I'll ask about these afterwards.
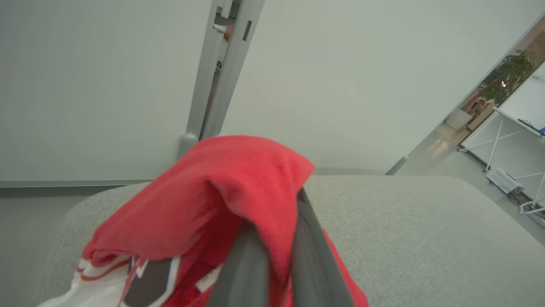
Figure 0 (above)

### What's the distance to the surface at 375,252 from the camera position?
253 mm

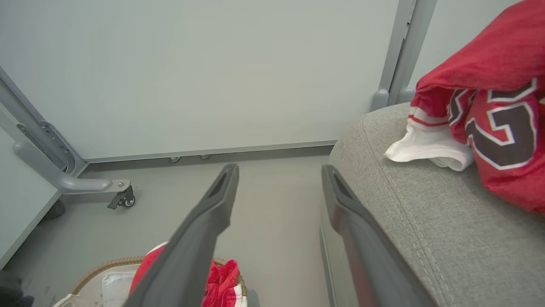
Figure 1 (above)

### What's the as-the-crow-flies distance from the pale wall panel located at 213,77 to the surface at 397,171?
459 mm

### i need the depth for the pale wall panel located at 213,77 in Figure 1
515 mm

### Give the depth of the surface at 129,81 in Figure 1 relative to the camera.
517 mm

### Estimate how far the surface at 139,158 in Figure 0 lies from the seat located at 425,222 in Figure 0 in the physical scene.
597 mm

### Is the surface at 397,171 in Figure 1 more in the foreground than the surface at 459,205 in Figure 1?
No

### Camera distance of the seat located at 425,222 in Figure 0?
354 mm

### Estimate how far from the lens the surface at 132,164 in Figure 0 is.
482 mm

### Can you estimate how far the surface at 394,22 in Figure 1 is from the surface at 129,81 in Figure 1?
638 mm

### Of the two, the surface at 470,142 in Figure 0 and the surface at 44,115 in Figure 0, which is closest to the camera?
The surface at 44,115 in Figure 0

